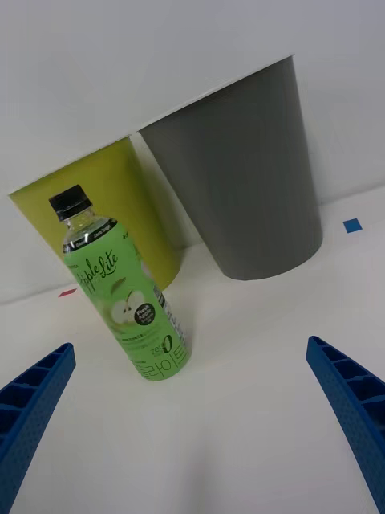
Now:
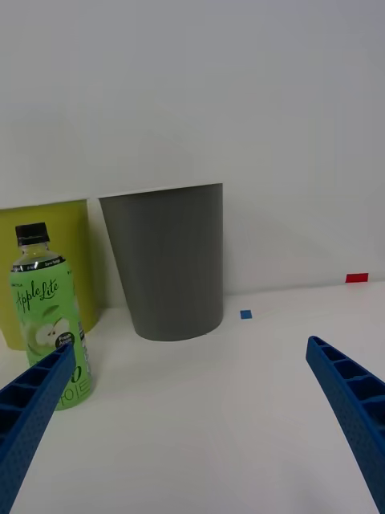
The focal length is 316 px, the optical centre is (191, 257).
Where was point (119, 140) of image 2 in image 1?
[143, 44]
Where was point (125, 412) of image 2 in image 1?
[230, 377]
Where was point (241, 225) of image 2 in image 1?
[326, 109]
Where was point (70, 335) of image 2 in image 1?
[148, 306]
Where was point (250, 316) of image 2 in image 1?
[358, 227]
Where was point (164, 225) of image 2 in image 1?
[225, 142]
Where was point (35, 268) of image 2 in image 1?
[86, 242]
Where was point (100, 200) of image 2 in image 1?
[141, 132]
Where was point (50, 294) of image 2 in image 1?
[110, 268]
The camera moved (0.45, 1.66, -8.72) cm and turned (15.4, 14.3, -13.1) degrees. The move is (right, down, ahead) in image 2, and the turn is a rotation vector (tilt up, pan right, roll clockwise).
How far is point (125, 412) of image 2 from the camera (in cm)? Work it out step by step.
In image 1: (230, 377)
Lens distortion: small
With the camera's turn undone = (230, 377) rotated by (-15.4, -14.3, 13.1) degrees = (107, 488)
Disparity in y = 488 - 412 = 76 px
Pixels from centre = 488 - 257 = 231 px
Depth = (focal length · move down - pixels from centre · move ahead) / disparity = (316 · 1.66 - 231 · (-8.72)) / 76 = (524.56 - (-2014.32)) / 76 = 2538.88 / 76 = 33.4 cm
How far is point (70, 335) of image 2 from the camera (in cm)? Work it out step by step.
In image 1: (148, 306)
Lens distortion: small
With the camera's turn undone = (148, 306) rotated by (-15.4, -14.3, 13.1) degrees = (33, 383)
Disparity in y = 383 - 335 = 48 px
Pixels from centre = 383 - 257 = 126 px
Depth = (focal length · move down - pixels from centre · move ahead) / disparity = (316 · 1.66 - 126 · (-8.72)) / 48 = (524.56 - (-1098.72)) / 48 = 1623.28 / 48 = 33.8 cm
